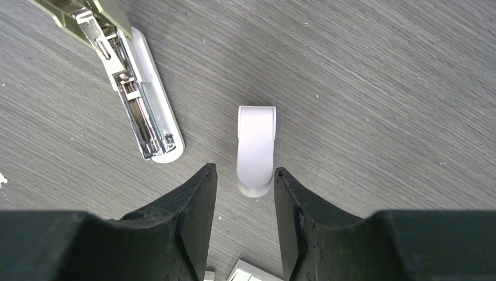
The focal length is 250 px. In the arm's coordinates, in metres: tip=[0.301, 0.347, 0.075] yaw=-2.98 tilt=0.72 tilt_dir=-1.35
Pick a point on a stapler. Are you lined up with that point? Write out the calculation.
Stapler: pixel (131, 88)
Going straight down, the gripper lands at: (244, 169)
Error right in the image ≈ -0.081 m
Error up in the image ≈ 0.050 m
Image right, in the arm's axes = (cos(yaw), sin(yaw)) = (cos(-2.98), sin(-2.98)) = (-0.987, -0.161)
Image up, in the arm's axes = (-sin(yaw), cos(yaw)) = (0.161, -0.987)
Move = error right × image right + error up × image up = -0.081 × (-0.987, -0.161) + 0.050 × (0.161, -0.987) = (0.088, -0.036) m
Goal = tip + move = (0.301, 0.347) + (0.088, -0.036) = (0.389, 0.311) m
Distance to move = √(0.088² + (-0.036)²) = 0.095 m
Lined up (within 0.02 m)? 0.095 ≥ 0.02, so no
